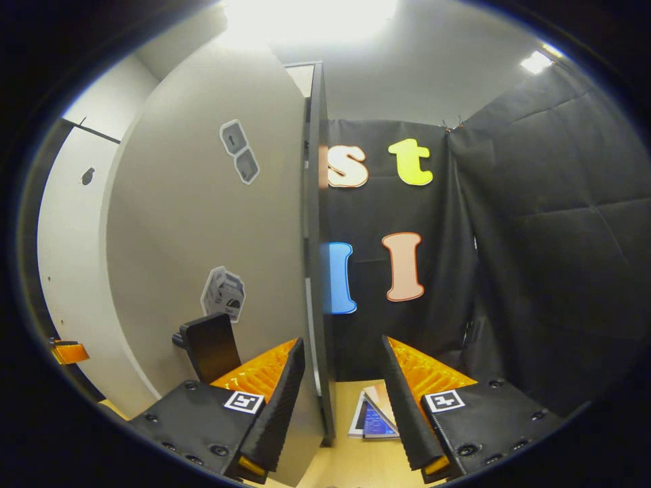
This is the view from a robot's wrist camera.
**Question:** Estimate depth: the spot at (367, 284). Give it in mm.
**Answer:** 771

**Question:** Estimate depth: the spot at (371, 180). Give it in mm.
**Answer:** 823

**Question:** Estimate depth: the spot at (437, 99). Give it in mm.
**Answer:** 871

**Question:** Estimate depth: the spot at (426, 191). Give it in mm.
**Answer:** 826

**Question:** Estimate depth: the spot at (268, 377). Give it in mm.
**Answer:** 81

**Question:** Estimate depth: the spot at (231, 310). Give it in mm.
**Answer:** 124

